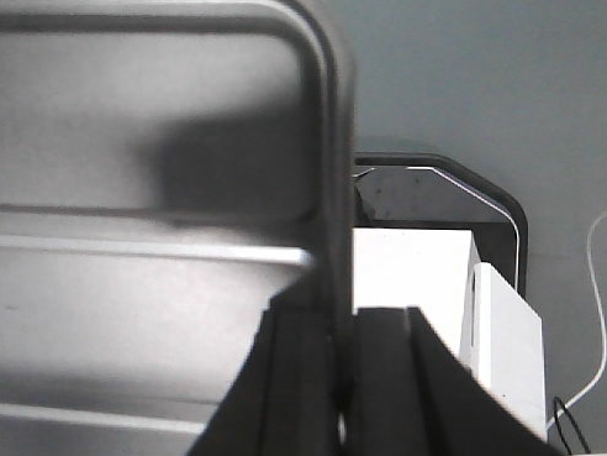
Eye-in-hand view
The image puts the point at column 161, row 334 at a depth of 167 mm.
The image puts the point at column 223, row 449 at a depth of 82 mm.
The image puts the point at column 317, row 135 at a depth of 129 mm.
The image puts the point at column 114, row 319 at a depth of 167 mm.
